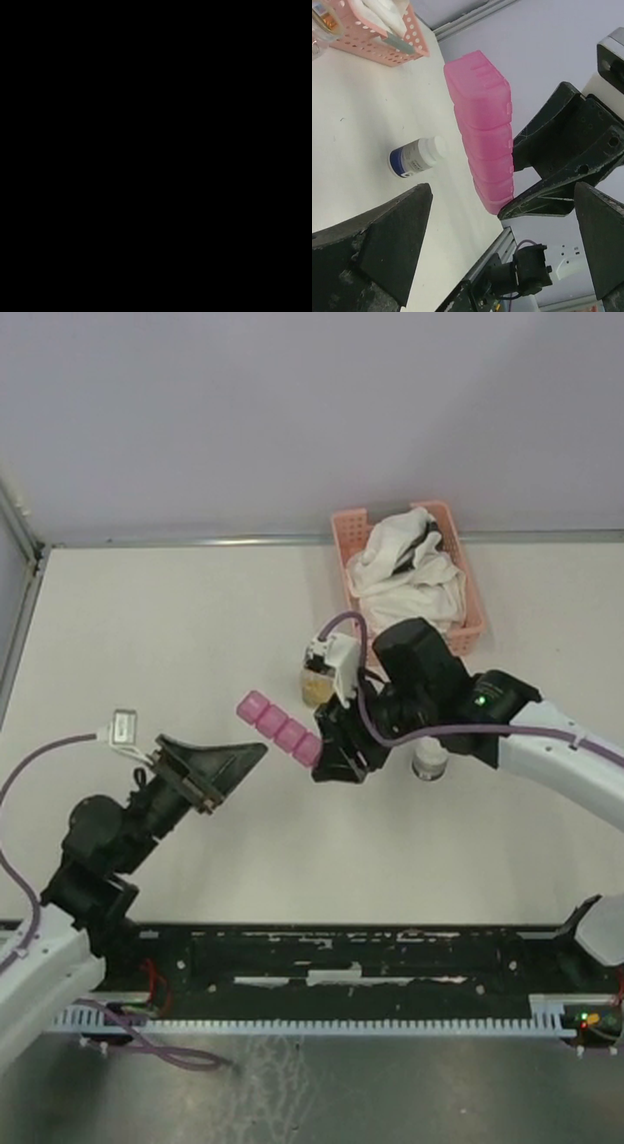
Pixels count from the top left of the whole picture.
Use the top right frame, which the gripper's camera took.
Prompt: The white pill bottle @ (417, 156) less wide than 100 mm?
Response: yep

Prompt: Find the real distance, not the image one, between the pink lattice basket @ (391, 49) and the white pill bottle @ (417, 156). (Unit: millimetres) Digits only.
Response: 205

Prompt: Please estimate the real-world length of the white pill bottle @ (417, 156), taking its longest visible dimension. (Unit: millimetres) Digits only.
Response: 93

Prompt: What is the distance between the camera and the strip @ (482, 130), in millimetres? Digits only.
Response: 141

